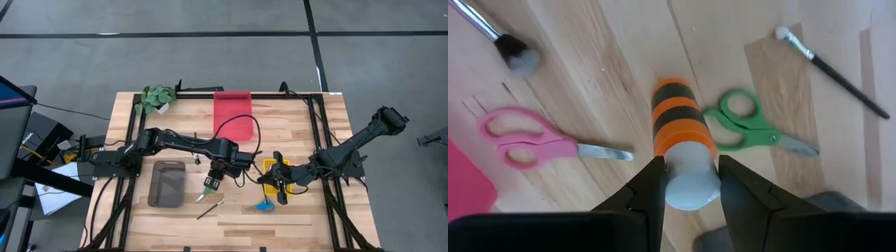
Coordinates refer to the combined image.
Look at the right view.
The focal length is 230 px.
[INFO] the fluffy brush @ [514, 57] left-right relation to gripper: left
[INFO] TCP lateral offset to the thin brush @ [833, 70]: right 4.8 inches
[INFO] the thin brush @ [833, 70] camera depth: 7.3 inches
